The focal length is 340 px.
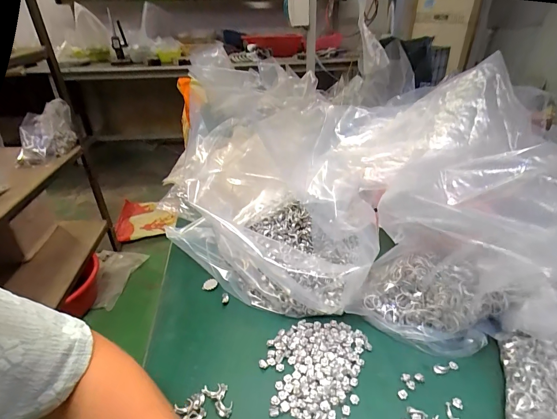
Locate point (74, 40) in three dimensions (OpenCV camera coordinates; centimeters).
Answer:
(-142.8, -118.3, 234.7)

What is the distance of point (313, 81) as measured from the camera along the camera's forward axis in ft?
2.998

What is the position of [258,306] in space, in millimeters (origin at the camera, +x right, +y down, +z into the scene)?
(-27, 134, 464)

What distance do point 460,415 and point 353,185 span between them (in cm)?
29.0

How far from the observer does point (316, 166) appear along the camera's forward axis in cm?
51.2

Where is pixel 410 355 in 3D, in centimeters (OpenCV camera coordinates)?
(15.6, 17.3, 39.7)

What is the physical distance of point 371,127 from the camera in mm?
528

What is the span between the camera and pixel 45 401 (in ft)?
0.809

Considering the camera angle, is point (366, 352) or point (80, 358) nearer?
point (80, 358)

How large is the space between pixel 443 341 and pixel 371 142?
28.7cm

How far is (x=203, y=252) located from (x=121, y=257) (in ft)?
4.460

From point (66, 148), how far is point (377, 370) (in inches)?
52.92

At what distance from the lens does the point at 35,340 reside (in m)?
0.243

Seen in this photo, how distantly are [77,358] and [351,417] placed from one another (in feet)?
0.858

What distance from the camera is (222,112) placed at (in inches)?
43.02

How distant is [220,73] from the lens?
1.024 m

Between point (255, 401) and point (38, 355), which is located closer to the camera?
point (38, 355)

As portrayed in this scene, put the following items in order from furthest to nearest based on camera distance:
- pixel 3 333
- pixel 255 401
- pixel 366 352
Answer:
pixel 366 352 > pixel 255 401 > pixel 3 333

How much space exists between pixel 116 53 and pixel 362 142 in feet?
8.040

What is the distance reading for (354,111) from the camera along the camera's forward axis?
0.528 meters

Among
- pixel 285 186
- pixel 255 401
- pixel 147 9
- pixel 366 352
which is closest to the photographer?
pixel 255 401

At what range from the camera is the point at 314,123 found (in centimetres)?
63.0

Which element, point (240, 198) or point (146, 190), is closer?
point (240, 198)
